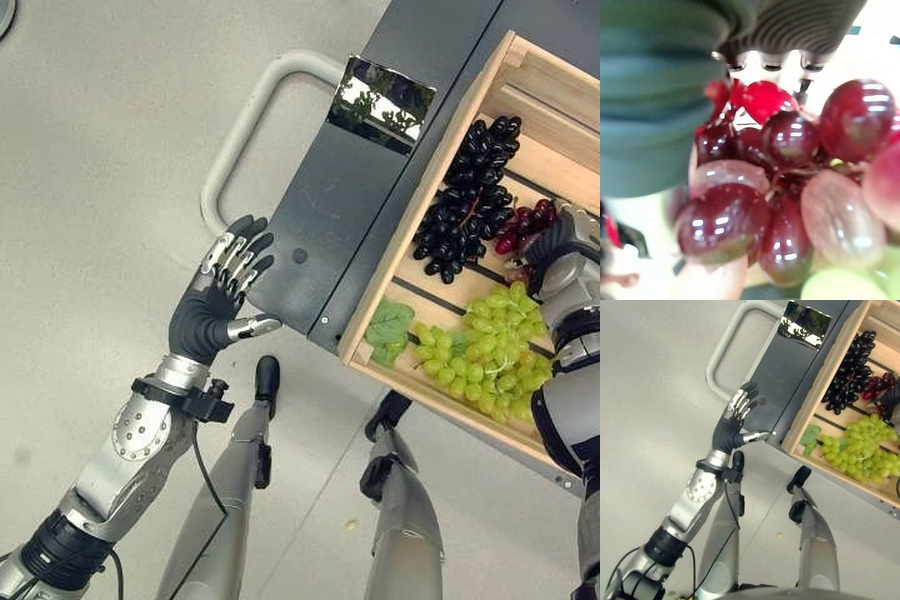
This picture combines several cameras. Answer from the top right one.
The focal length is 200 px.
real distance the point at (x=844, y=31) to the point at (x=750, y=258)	8.5 centimeters.
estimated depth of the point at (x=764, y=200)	6.5 centimeters.
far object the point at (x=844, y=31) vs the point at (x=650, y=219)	The point at (x=844, y=31).
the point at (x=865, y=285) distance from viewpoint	6.2 centimeters.
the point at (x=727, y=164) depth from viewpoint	7.5 centimeters.
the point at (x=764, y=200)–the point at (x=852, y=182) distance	2.9 centimeters.
